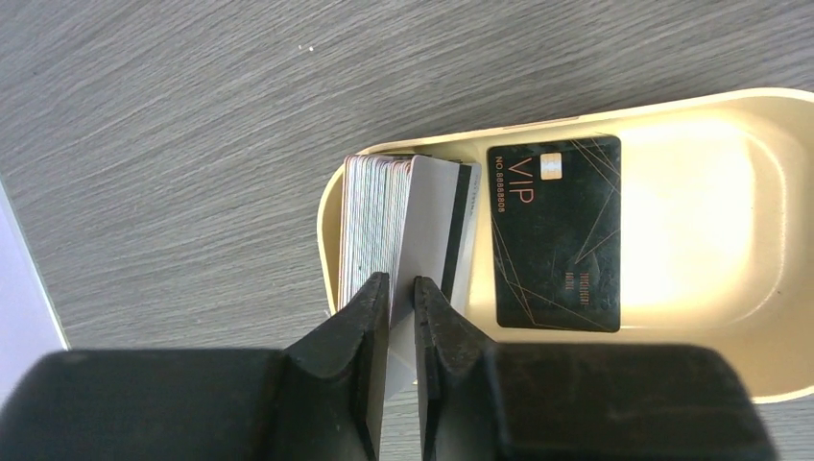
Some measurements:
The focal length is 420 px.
Question: In a horizontally flipped, selfie-style version of this photo, is the tan oval tray at <691, 202> on the left or right?
Answer: left

Question: To set a cup down right next to the black VIP card at <557, 235>, which side of the image should it go on, left or right?
Answer: right

